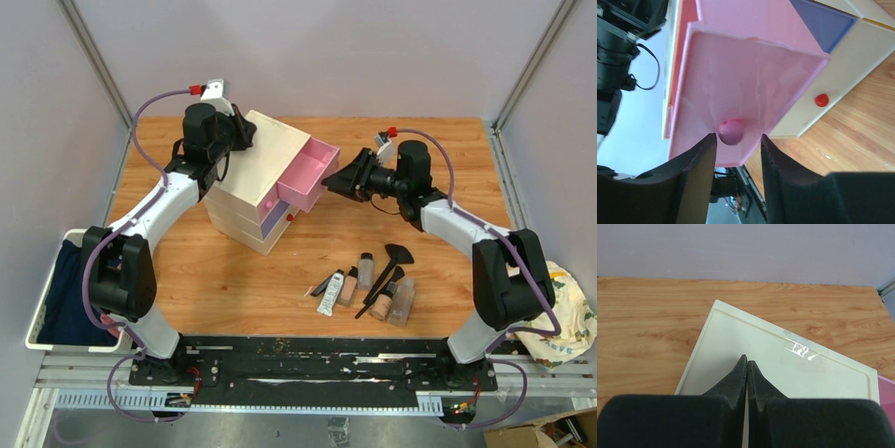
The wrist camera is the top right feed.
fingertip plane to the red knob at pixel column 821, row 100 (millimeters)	112
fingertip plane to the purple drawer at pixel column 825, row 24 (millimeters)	98
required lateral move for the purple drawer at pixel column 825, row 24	right
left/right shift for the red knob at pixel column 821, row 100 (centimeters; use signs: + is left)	-11.3
